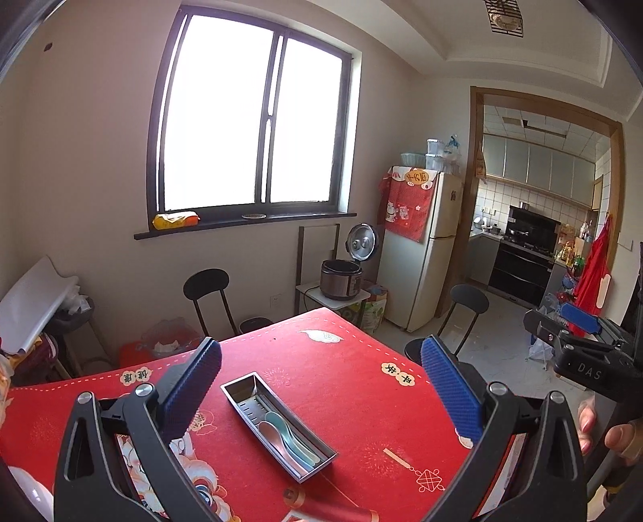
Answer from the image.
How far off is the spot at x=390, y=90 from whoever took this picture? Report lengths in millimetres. 1758 millimetres.
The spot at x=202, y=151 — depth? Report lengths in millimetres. 1190 millimetres.
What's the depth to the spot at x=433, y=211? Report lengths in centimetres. 167.9 centimetres.
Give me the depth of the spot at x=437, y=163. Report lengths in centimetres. 161.0 centimetres.
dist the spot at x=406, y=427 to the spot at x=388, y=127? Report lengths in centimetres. 220.8 centimetres.
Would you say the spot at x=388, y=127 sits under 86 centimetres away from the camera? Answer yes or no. No.
